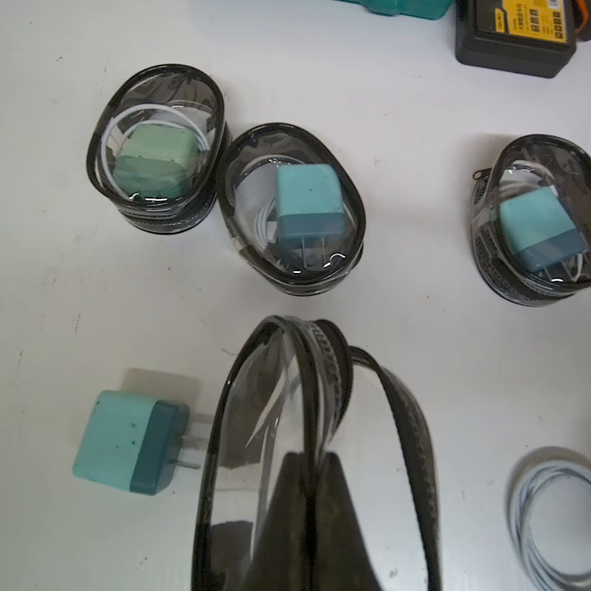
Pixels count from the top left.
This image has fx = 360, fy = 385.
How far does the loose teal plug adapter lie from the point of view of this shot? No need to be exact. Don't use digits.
eighteen centimetres
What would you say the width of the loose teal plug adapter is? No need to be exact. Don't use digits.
five centimetres
